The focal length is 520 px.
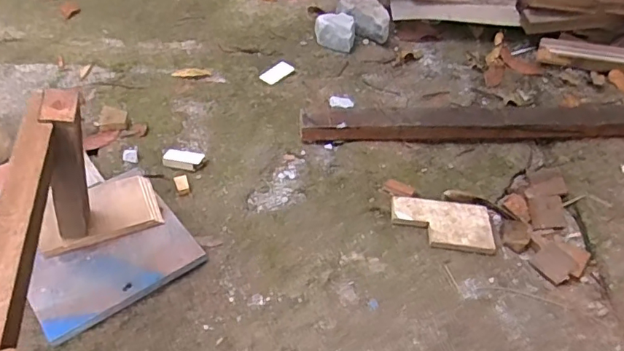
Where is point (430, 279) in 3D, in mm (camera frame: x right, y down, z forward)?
(192, 170, 843)

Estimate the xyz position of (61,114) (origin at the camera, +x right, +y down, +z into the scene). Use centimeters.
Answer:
(-31.3, -7.6, 64.2)

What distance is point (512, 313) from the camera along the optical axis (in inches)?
31.76

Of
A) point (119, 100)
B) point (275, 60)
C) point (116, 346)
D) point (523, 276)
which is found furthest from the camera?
point (275, 60)

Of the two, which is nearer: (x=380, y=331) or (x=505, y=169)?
(x=380, y=331)

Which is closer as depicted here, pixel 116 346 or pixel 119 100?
pixel 116 346

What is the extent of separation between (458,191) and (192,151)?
0.525 m

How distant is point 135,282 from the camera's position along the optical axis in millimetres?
785

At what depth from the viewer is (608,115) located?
3.450ft

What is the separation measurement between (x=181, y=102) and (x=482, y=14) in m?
0.790

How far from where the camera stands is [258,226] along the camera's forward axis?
35.62 inches

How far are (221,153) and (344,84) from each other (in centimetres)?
34.5

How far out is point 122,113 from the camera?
3.536ft

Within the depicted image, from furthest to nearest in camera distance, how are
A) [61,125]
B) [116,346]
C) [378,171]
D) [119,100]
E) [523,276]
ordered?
[119,100], [378,171], [523,276], [116,346], [61,125]

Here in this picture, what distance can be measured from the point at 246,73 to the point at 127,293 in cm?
61.2

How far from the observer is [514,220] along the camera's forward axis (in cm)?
95.0

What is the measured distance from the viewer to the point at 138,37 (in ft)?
4.201

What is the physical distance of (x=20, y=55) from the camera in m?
1.211

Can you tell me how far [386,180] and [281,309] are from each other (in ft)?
1.096

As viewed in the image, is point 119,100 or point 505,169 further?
point 119,100

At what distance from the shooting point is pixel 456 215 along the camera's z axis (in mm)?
924

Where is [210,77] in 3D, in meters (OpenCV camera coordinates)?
(-0.234, -0.225, 1.186)

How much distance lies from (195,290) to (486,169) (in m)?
0.594
